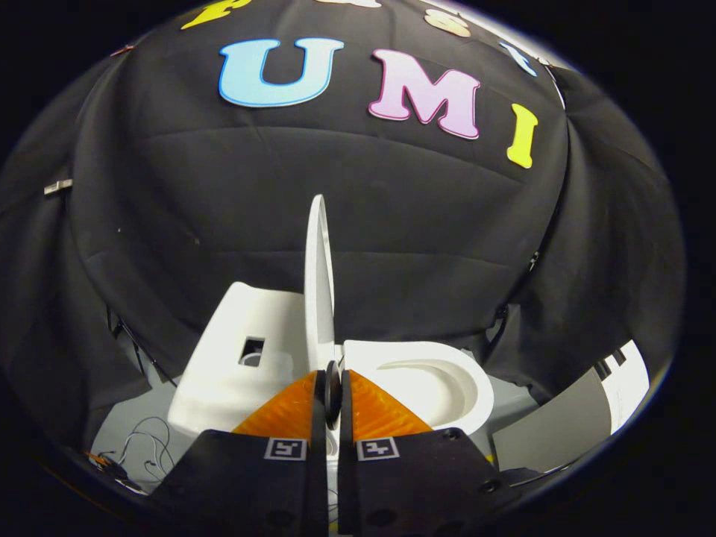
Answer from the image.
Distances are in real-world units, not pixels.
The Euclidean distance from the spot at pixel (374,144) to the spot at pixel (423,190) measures 21.3 centimeters.
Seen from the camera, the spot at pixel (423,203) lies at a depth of 70.6 centimeters.
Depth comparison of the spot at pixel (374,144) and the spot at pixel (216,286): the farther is the spot at pixel (216,286).
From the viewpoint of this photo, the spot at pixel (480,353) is 120.5 centimeters away.
